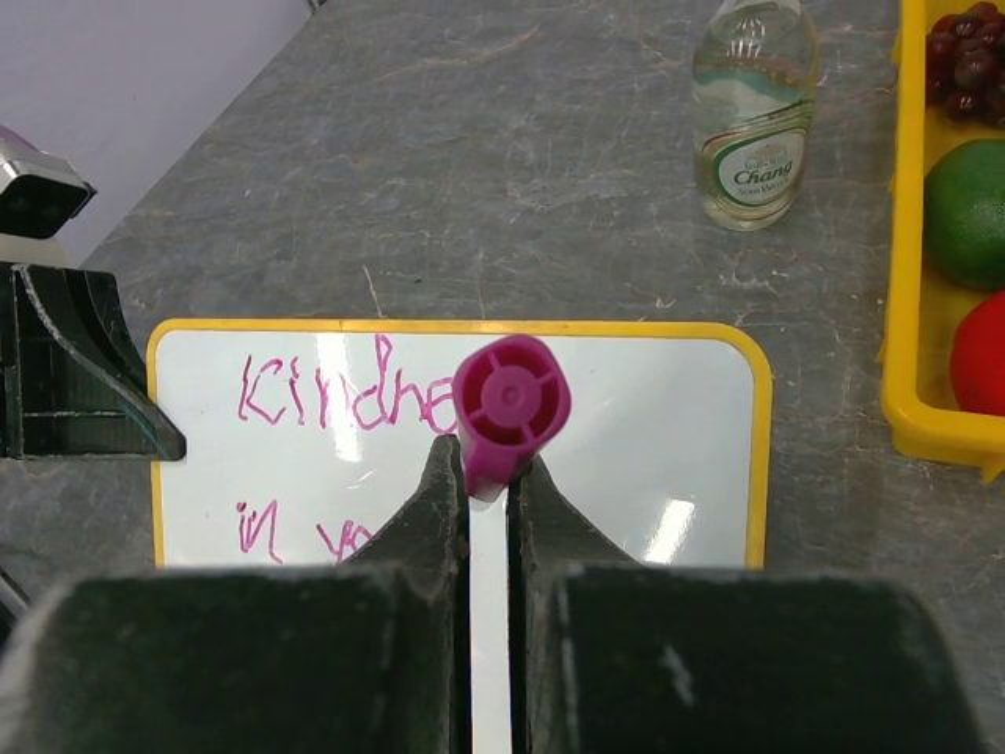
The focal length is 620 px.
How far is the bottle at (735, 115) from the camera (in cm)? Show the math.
True size ~ 6.3 cm
Edges: (694, 115), (812, 115)
Size in pixels = 812 - 694 = 118 px
Distance = focal length * true size / size in pixels = 620 * 6.3 / 118 = 33.1 cm
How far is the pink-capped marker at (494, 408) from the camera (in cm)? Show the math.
True size ~ 1.3 cm
Edges: (457, 373), (539, 450)
Size in pixels = sqrt((539 - 457)**2 + (450 - 373)**2) = 112 px
Distance = focal length * true size / size in pixels = 620 * 1.3 / 112 = 7.2 cm
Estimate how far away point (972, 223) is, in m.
0.303
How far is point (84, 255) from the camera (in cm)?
68.4
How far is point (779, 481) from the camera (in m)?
0.320
